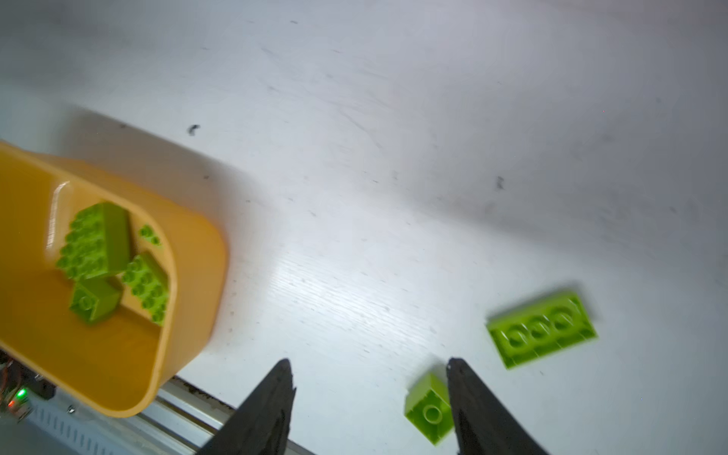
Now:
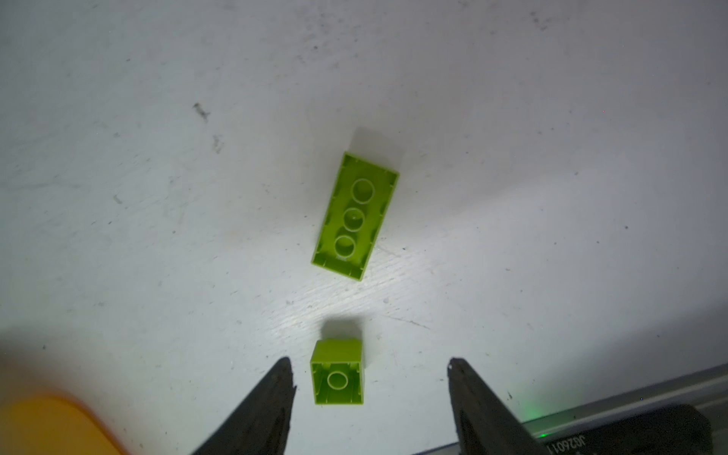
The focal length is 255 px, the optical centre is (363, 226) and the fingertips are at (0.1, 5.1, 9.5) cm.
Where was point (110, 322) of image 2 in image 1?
[306, 229]
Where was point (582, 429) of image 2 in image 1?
out of view
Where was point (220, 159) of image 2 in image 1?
[481, 216]
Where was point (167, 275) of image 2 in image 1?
[374, 240]
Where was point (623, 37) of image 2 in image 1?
out of view
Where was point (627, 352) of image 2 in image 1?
out of view
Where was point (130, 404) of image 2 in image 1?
[258, 283]
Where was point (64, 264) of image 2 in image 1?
[319, 174]
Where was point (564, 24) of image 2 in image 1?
out of view
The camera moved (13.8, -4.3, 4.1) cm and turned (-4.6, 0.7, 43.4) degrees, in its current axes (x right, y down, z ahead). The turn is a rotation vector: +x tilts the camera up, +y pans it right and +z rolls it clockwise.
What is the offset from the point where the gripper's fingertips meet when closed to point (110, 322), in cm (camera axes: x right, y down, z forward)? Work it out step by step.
Same point in image 1: (306, 229)
Lens distortion: small
Without the rotation = (306, 229) rotated by (4.6, -0.7, -43.4) degrees = (314, 250)
Parallax in x = 314 - 110 = 204 px
Pixels from centre = 314 - 363 = -49 px
Depth = (focal length · move right - pixels from centre · move ahead) / parallax = (255 · 13.8 - (-49) · 4.1) / 204 = (3519 - (-200.9)) / 204 = 3719.9 / 204 = 18.2 cm
Right of the camera ≈ -18.1 cm
Down from the camera ≈ 6.4 cm
Offset = (right, down, depth) - fingertips = (-18.1, 6.4, 18.2) - (0.1, 5.1, 9.5) = (-18.2, 1.3, 8.7) cm
Between the fingers? no
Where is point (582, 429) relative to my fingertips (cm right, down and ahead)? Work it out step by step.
Same point in image 1: out of view, so can't triangulate
Depth by eye ≈ 18.5 cm
Right of the camera ≈ 15.9 cm
Down from the camera ≈ 13.7 cm
Offset = (right, down, depth) - fingertips = (15.9, 13.7, 18.5) - (0.1, 5.1, 9.5) = (15.8, 8.6, 9.0) cm
Between the fingers? no
